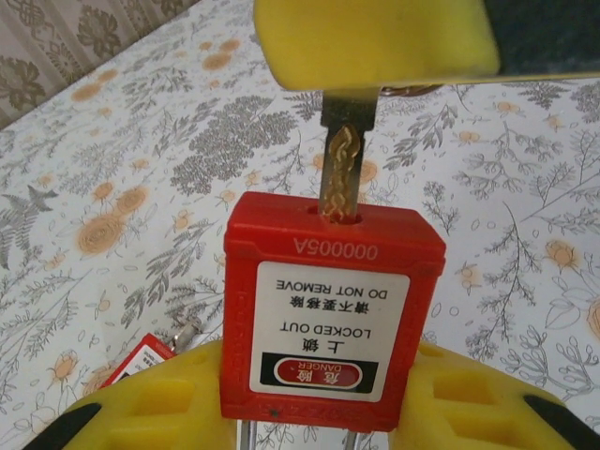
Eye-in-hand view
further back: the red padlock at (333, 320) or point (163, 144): point (163, 144)
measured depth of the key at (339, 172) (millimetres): 65
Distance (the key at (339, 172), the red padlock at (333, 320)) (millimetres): 26
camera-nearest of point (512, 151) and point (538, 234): point (538, 234)
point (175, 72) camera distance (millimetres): 485
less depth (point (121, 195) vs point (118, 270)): point (118, 270)
